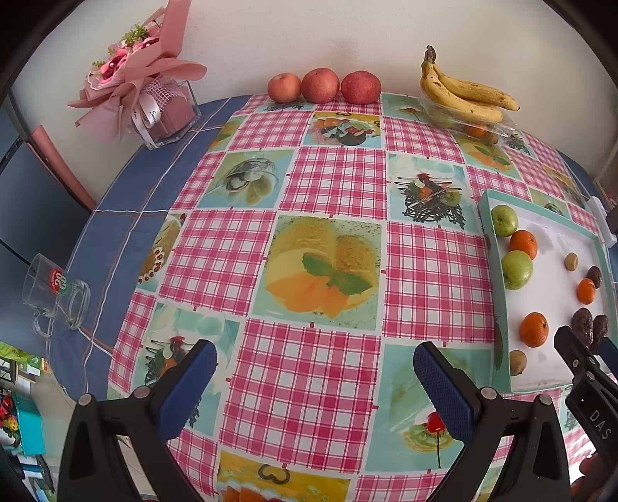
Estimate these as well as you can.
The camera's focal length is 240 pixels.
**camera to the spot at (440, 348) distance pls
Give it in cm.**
18.3 centimeters, roughly.

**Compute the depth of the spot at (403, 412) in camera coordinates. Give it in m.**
I'd say 0.162 meters.

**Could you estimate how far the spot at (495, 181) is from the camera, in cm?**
I'd estimate 25.4 centimeters.

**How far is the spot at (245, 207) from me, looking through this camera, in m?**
Looks like 0.273 meters.

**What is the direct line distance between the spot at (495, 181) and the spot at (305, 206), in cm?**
Just about 28.4 centimeters.

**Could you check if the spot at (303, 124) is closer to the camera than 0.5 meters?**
Yes.

